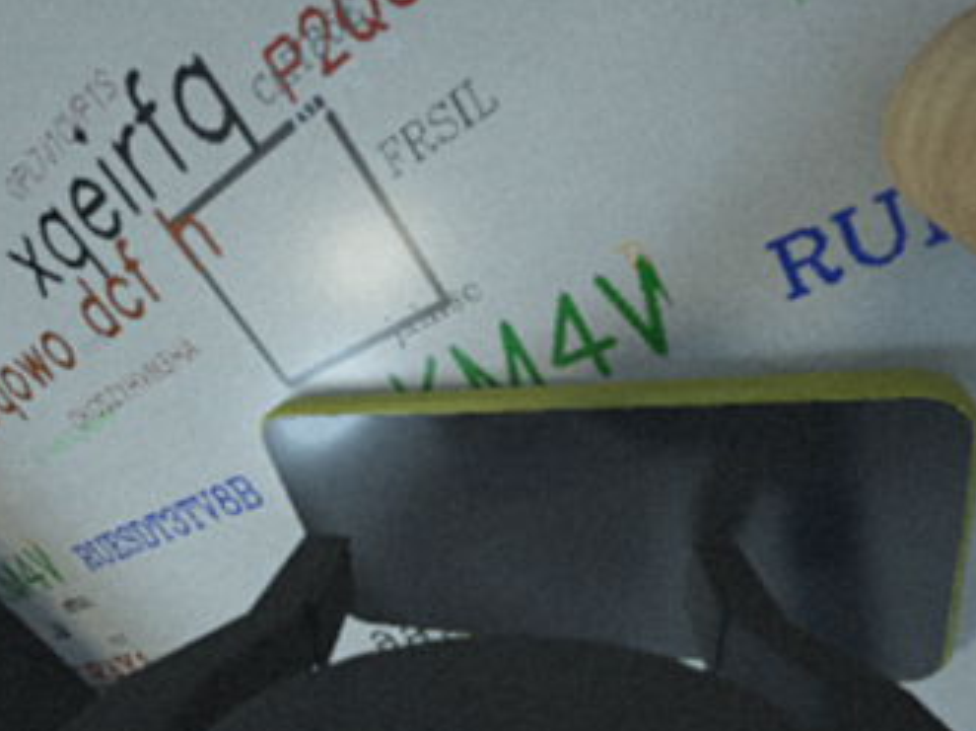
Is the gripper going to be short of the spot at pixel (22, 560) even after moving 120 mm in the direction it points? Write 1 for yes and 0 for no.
0
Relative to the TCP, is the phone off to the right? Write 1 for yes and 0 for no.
1
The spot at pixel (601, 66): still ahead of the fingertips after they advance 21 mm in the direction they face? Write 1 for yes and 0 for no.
0
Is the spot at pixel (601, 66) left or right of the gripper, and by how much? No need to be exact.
Right by 13 mm.
